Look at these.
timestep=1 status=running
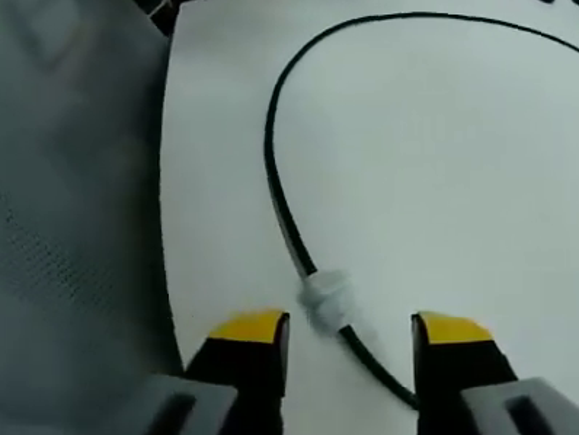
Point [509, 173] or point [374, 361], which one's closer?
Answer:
point [374, 361]
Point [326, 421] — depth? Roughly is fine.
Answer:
about 0.14 m
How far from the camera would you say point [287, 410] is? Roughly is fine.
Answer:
about 0.14 m
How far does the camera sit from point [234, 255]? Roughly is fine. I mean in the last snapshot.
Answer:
about 0.19 m
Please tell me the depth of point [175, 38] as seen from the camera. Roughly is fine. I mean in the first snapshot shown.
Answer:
about 0.35 m
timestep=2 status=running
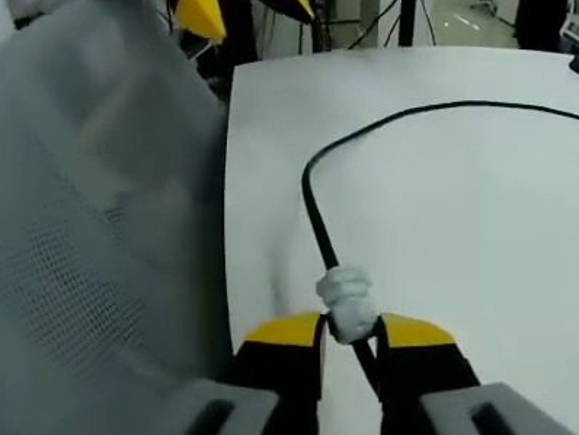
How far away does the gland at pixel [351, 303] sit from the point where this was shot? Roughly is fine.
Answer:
about 0.12 m
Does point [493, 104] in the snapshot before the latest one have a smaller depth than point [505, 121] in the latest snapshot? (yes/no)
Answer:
yes
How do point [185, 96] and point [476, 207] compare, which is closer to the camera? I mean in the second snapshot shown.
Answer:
point [476, 207]
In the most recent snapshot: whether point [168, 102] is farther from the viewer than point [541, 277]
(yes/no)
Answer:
yes
